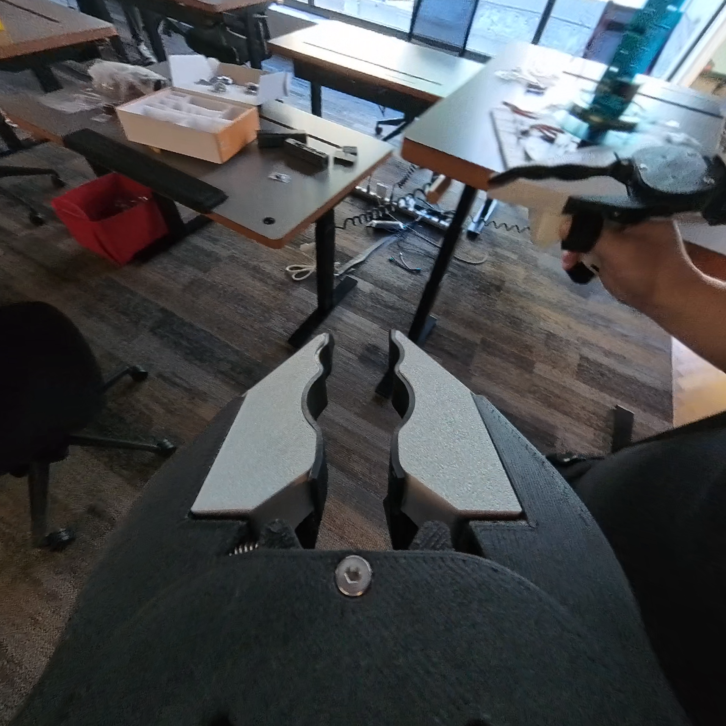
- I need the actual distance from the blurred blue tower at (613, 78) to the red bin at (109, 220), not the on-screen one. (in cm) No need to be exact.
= 193
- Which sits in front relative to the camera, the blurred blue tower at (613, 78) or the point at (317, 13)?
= blurred blue tower at (613, 78)
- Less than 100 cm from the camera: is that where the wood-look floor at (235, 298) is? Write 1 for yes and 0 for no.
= 0
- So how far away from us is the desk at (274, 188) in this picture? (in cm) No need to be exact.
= 98
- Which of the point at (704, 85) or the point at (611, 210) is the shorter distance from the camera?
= point at (611, 210)
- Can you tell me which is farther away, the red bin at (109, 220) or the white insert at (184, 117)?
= red bin
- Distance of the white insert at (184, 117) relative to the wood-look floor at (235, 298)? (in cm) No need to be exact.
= 78
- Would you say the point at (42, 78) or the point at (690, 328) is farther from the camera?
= point at (42, 78)
